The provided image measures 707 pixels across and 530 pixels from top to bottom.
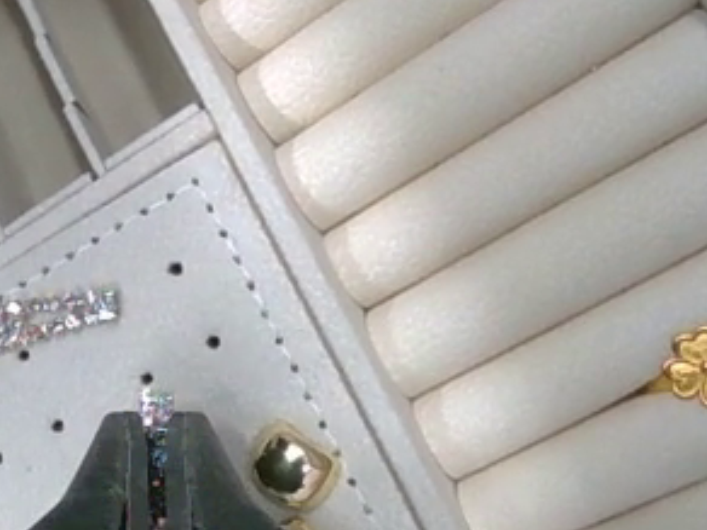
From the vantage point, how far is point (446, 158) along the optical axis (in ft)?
0.51

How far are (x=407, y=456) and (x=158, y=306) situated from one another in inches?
1.65

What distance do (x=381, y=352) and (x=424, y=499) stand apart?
0.02m

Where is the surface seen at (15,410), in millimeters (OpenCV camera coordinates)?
(-52, 22, 156)

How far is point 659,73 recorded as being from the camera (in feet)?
0.48

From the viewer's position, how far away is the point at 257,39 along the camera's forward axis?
160 millimetres

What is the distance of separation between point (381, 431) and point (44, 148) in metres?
0.09

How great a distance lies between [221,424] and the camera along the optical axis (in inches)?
5.96

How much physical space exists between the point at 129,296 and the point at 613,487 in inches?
2.85

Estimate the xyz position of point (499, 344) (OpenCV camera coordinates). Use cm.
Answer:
(1.9, 1.1, 15.1)

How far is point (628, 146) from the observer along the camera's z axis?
0.484 feet

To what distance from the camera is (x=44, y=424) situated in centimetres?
15.6

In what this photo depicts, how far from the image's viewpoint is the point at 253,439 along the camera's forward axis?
0.15 metres

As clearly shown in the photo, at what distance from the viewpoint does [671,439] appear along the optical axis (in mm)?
145

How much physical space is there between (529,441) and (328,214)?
0.140 ft

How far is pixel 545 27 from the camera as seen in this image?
0.490 ft

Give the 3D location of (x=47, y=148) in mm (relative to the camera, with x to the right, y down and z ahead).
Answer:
(-58, -22, 194)
